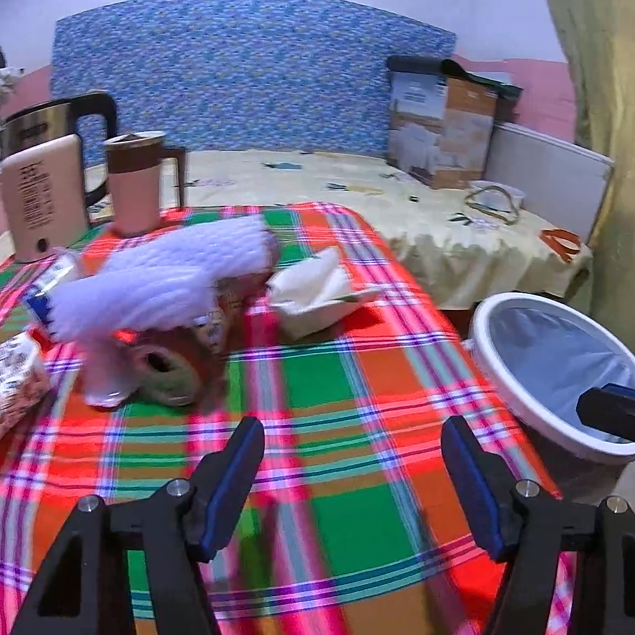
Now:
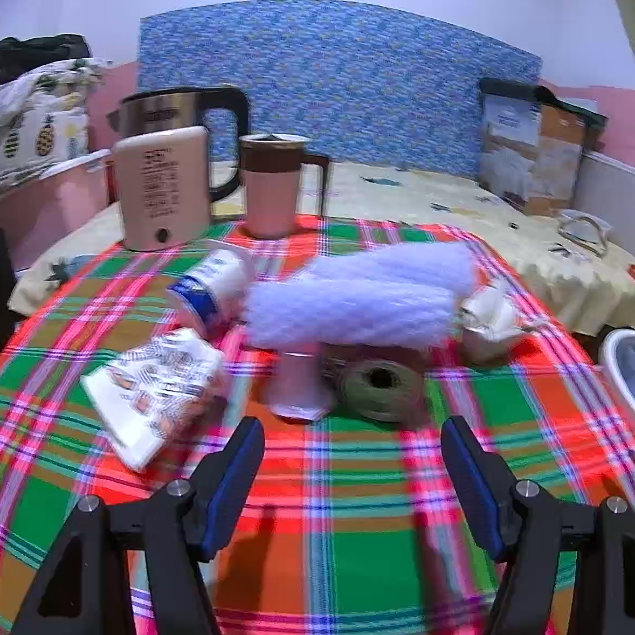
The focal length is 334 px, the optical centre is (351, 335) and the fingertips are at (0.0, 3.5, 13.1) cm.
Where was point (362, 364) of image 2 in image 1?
[139, 350]
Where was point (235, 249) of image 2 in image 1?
[72, 253]
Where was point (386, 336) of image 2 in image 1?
[140, 321]
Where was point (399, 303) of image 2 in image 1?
[147, 286]
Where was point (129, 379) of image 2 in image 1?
out of view
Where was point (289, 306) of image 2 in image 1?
[74, 303]
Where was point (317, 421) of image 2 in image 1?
[119, 408]
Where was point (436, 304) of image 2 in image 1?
[179, 283]
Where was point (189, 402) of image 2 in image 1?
[14, 396]
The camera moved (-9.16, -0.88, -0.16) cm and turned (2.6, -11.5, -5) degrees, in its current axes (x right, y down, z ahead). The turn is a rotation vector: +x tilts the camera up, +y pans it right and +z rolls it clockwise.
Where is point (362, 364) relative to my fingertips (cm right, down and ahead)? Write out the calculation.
In image 1: (139, 350)
Lens distortion: too large to triangulate
Depth ≈ 17.9 cm
Right of the camera = (x - centre x) · depth / focal length = (362 - 351) · 17.9 / 334 = 0.6 cm
Down from the camera = (y - centre y) · depth / focal length = (364 - 335) · 17.9 / 334 = 1.6 cm
From the fingertips = (right, down, depth) - fingertips = (0.6, 1.6, 17.9) - (0.0, 3.5, 13.1) = (0.6, -1.9, 4.8) cm
Is that point where the fingertips would close? no
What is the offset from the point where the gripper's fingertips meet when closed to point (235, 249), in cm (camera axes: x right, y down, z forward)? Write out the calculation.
In image 1: (72, 253)
Lens distortion: too large to triangulate
Depth ≈ 24.0 cm
Right of the camera ≈ -8.9 cm
Down from the camera ≈ -6.7 cm
From the fingertips = (right, down, depth) - fingertips = (-8.9, -6.7, 24.0) - (0.0, 3.5, 13.1) = (-8.9, -10.2, 10.9) cm
Is that point where the fingertips would close? no
